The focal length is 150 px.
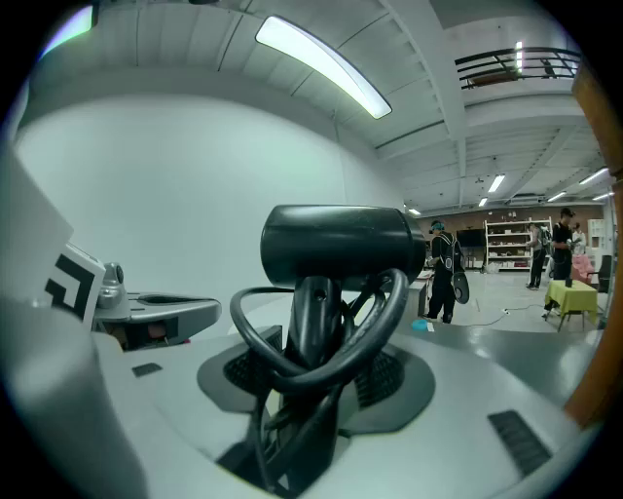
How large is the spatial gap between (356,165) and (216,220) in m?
1.874

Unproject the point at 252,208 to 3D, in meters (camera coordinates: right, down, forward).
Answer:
(-0.404, -0.289, 0.928)

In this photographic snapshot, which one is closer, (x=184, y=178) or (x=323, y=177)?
(x=184, y=178)

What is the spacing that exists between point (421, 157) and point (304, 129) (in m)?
2.706

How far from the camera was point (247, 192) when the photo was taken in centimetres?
90.4

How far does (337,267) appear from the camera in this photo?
4.09 inches

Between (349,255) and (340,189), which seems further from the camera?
(340,189)

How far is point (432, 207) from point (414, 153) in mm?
4745

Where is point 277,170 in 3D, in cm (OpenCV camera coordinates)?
(-27.2, -63.7, 105.4)

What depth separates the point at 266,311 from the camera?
0.860 meters

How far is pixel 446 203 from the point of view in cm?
479.0

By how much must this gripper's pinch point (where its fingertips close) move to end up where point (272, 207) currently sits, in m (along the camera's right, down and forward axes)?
(-0.287, -0.372, 0.916)

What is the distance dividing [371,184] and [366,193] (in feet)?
0.942

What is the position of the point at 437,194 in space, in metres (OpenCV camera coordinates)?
(4.530, -2.048, 4.172)

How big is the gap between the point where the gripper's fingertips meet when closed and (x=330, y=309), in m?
0.026

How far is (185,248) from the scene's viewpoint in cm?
66.3

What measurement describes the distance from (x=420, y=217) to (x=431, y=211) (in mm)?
686

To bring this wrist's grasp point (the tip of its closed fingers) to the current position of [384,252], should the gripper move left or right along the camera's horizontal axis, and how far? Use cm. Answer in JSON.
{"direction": "right", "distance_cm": 5.9}

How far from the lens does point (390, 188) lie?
2.636m

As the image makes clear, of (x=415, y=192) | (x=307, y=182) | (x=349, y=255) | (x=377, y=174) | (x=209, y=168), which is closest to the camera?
(x=349, y=255)

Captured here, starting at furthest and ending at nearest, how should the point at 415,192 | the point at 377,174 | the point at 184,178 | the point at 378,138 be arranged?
the point at 415,192 > the point at 377,174 > the point at 378,138 > the point at 184,178

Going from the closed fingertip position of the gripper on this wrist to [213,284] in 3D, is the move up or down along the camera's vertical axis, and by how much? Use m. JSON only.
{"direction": "down", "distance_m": 0.143}

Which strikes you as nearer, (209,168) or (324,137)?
(209,168)

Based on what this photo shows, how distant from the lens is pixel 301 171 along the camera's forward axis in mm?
1201

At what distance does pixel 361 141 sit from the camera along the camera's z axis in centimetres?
194.1

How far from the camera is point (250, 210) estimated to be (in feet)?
3.018

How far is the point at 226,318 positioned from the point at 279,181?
3.394 feet
